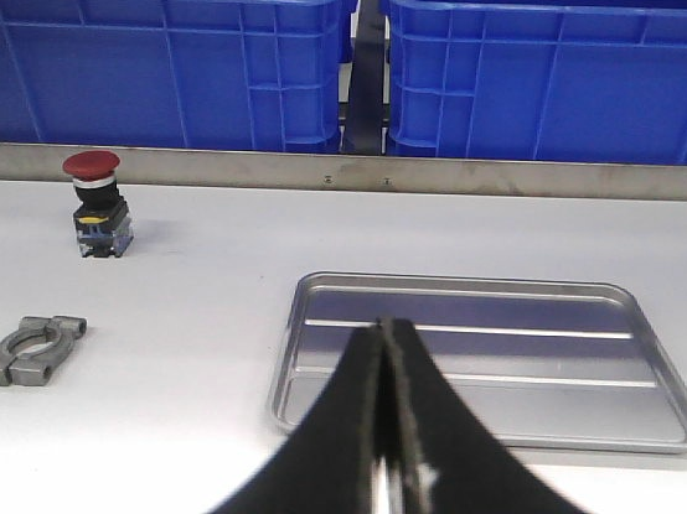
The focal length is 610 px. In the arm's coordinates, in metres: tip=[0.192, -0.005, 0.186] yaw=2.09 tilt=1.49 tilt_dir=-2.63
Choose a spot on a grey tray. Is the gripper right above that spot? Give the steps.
Grey tray: pixel (558, 364)
Spot straight below the gripper: below the picture
Gap right in the picture: about 0.110 m
Gap up in the picture: about 0.208 m
Picture right, in the arm's axes = (cos(yaw), sin(yaw)) = (cos(2.09), sin(2.09)) = (-0.496, 0.868)
Picture up, in the arm's axes = (-sin(yaw), cos(yaw)) = (-0.868, -0.496)
Move = gap right * picture right + gap up * picture up = 0.110 * (-0.496, 0.868) + 0.208 * (-0.868, -0.496) = (-0.235, -0.008) m
Target = tip + move = (0.192, -0.005) + (-0.235, -0.008) = (-0.043, -0.013) m
Length of the move = sqrt((-0.235)^2 + (-0.008)^2) = 0.235 m
Lined up (within 0.02 m)? 0.235 >= 0.02, so no
